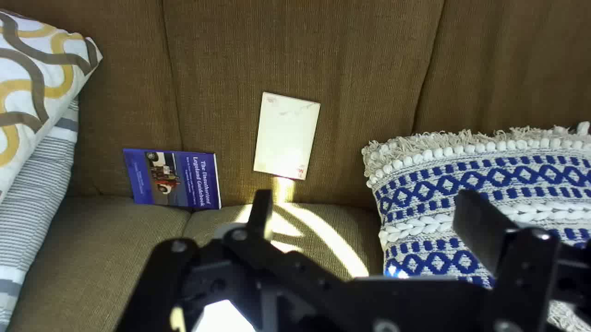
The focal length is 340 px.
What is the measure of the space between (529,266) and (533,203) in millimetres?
569

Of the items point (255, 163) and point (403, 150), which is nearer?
point (403, 150)

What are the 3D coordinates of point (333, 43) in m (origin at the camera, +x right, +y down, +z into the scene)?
(0.068, -0.241, 0.656)

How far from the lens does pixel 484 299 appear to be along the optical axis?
80 mm

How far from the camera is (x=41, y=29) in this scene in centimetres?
66.7

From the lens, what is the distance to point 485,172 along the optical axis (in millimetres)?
604

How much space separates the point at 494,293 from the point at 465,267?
1.755ft

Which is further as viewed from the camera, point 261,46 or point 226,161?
point 226,161

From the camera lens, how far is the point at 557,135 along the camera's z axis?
650 mm

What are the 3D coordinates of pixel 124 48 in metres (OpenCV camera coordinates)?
(-0.366, -0.252, 0.715)

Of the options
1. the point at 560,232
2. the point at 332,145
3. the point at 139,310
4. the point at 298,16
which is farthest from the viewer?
the point at 332,145

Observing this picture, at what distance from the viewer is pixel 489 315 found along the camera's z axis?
0.239ft

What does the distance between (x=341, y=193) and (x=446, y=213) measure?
267 millimetres

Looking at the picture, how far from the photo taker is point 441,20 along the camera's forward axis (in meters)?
0.632

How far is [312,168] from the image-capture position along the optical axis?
783mm

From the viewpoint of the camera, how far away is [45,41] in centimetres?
65.4

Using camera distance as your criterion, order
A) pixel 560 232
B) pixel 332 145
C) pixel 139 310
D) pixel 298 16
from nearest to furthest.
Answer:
1. pixel 139 310
2. pixel 560 232
3. pixel 298 16
4. pixel 332 145

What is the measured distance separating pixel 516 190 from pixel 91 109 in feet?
2.919

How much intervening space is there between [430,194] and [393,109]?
19.6 centimetres

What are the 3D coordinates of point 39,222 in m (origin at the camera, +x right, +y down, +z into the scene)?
(-0.540, 0.115, 0.706)

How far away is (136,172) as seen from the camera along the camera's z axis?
0.843m

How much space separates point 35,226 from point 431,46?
34.28 inches

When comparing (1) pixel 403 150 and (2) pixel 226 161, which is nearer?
(1) pixel 403 150
